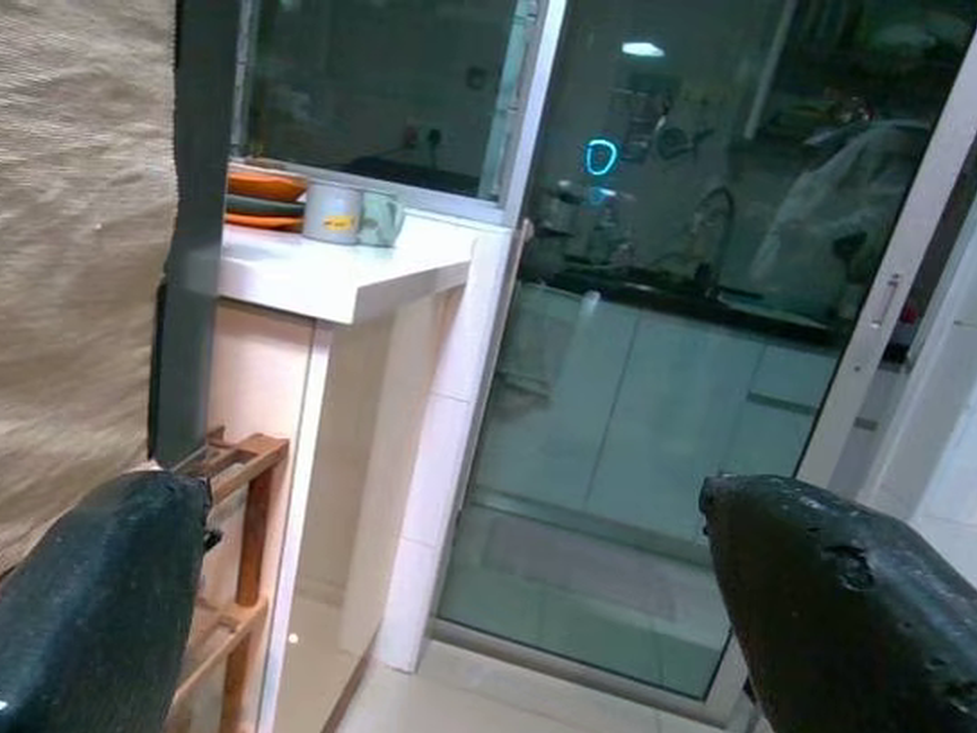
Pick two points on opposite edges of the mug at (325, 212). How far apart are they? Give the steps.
True size ≈ 7.3 cm
Edges: (304, 210), (359, 217)
Size in the image = √((359 - 304)² + (217 - 210)²) = 55 px
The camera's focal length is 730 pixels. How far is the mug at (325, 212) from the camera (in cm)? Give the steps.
Distance from the camera = focal length · true size / size in the image = 730 · 7.3 / 55 = 96.9 cm
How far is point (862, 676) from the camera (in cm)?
6.9
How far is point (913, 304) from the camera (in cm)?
101.4
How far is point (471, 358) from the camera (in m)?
1.104
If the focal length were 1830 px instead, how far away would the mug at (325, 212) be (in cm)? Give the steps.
Distance from the camera = focal length · true size / size in the image = 1830 · 7.3 / 55 = 242.9 cm
